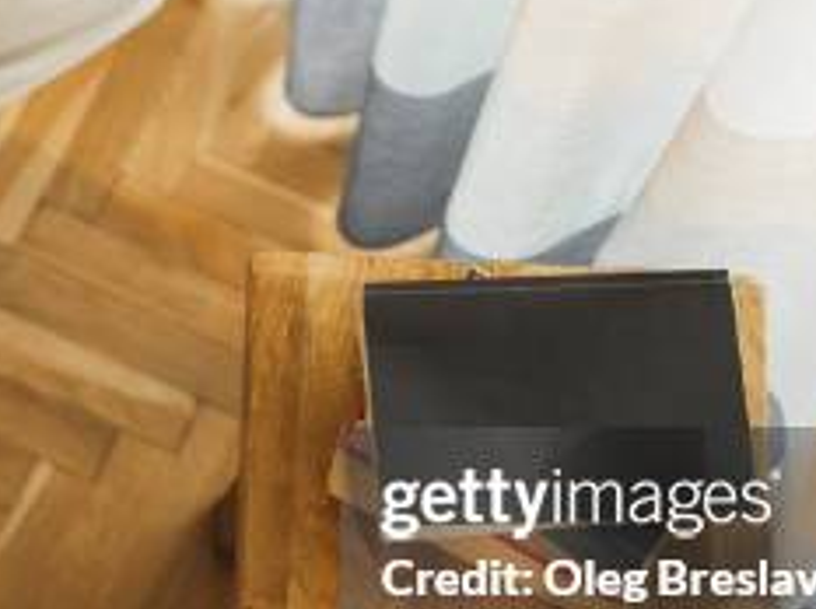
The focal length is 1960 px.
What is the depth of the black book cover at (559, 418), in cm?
98.0
